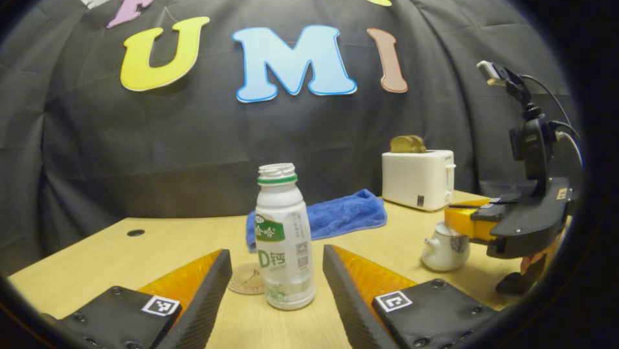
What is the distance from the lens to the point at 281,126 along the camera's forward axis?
1.871 feet

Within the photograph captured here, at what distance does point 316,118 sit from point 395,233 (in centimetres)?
41.5

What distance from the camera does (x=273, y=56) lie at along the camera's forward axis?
53.5 cm

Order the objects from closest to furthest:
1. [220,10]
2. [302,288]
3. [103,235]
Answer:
[302,288], [103,235], [220,10]

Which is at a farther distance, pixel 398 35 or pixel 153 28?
pixel 398 35

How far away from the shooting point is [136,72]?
0.418 m

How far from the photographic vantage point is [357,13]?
1.953ft

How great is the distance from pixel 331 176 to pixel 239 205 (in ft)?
0.961

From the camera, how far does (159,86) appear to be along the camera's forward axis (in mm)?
455

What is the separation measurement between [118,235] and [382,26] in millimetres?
1272

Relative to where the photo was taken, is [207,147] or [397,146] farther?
[397,146]

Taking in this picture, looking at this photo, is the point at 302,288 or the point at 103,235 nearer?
the point at 302,288

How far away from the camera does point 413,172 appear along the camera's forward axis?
1.821 feet

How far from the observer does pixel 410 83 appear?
64.6 cm

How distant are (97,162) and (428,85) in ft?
4.167

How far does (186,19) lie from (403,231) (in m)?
0.993

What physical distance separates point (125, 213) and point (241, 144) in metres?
0.492

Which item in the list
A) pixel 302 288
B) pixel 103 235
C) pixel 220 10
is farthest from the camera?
pixel 220 10

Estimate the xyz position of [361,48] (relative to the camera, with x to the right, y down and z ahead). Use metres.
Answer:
(0.218, -0.504, 0.611)

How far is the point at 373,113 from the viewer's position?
0.640 meters

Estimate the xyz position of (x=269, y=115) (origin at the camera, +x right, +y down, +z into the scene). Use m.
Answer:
(-0.109, -0.191, 0.557)

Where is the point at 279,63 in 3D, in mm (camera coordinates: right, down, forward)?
(-77, -379, 541)

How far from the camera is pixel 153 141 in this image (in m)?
0.476
